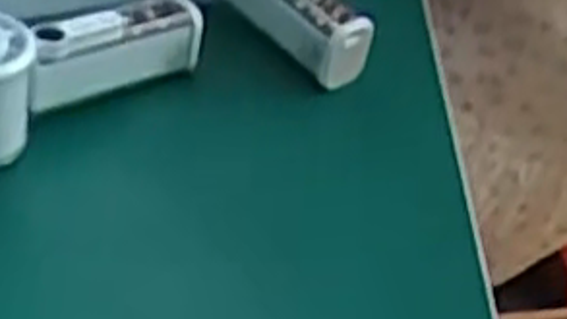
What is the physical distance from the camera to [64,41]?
59.3cm

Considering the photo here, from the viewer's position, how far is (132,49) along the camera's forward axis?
0.624 meters

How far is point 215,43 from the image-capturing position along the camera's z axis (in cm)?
65.6

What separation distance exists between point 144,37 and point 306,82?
9.1 centimetres

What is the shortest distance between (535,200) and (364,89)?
36.6cm

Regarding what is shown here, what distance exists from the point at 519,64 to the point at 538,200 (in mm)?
120

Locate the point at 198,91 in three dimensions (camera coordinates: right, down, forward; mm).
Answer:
(-44, -35, 647)

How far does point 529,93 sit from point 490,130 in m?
0.040

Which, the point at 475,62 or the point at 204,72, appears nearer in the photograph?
the point at 204,72

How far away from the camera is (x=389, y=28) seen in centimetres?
65.9

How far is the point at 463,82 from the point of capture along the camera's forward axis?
948 mm

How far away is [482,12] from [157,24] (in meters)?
0.379

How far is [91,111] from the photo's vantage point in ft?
2.044

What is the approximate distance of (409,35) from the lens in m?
0.667

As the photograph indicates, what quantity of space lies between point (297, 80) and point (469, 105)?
1.052 feet

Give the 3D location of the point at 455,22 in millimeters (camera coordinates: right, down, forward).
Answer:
(129, -103, 962)

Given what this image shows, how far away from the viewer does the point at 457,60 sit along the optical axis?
0.958 metres

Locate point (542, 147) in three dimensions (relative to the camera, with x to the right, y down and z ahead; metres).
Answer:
(0.196, -0.009, 0.974)

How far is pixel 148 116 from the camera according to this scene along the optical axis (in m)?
0.635

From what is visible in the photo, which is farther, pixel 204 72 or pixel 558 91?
pixel 558 91
